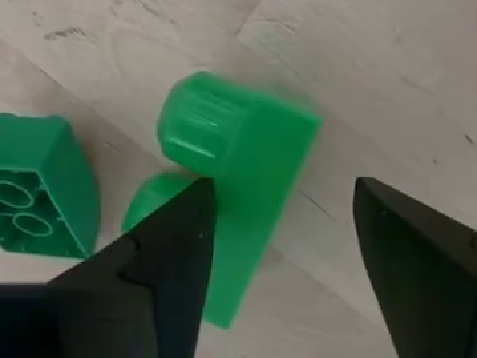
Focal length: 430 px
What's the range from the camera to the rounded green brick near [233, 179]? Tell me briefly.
About 4.4 inches.
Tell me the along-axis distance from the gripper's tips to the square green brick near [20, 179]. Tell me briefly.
0.5 inches along the approach axis.
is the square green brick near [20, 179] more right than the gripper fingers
no
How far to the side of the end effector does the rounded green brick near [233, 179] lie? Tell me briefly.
Just about 0.5 inches to the left.
